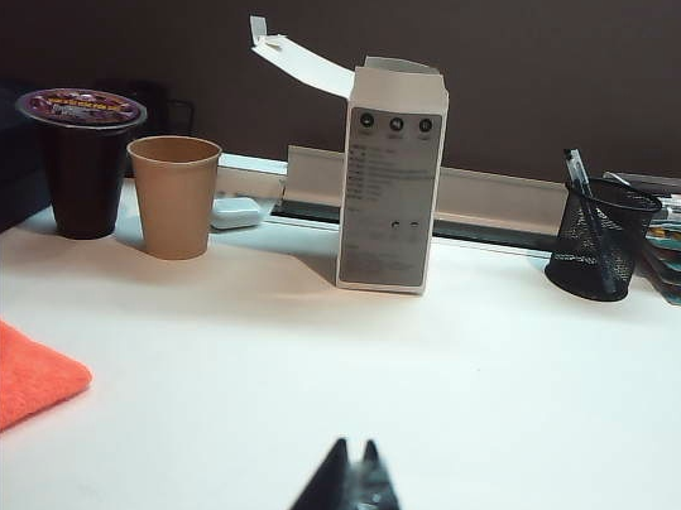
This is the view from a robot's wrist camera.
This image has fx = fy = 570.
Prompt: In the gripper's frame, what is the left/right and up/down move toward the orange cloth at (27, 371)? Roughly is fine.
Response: Left by 0.22 m, down by 0.16 m.

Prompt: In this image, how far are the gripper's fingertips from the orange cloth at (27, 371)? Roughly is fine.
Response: 0.33 m.

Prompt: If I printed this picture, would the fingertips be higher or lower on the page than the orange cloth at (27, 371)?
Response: Lower.

